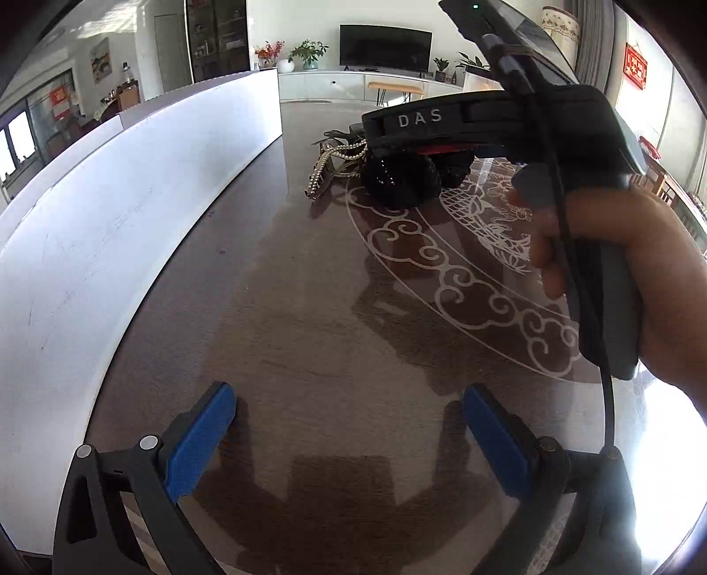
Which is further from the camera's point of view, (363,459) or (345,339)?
(345,339)

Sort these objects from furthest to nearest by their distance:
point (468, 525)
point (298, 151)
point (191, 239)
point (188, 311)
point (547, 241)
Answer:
point (298, 151), point (191, 239), point (188, 311), point (547, 241), point (468, 525)

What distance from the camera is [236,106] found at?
0.198m

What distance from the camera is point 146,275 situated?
14.9 cm

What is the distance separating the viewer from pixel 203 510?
0.084m

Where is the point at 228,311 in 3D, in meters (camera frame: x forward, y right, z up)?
(0.148, -0.069, -0.002)

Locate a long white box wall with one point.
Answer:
[111, 248]

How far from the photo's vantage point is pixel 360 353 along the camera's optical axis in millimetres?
134

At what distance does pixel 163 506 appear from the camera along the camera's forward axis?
0.131 ft

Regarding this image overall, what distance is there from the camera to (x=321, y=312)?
0.148 meters

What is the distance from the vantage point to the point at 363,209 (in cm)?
20.6

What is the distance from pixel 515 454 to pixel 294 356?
0.106 metres

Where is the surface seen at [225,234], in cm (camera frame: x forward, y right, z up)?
(18.9, -9.3, 5.6)

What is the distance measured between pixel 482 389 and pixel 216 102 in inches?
11.00

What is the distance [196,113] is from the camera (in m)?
0.149

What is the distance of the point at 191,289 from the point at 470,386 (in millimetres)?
169

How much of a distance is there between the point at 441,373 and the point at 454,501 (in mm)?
64

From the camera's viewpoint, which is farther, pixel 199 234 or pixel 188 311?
pixel 199 234
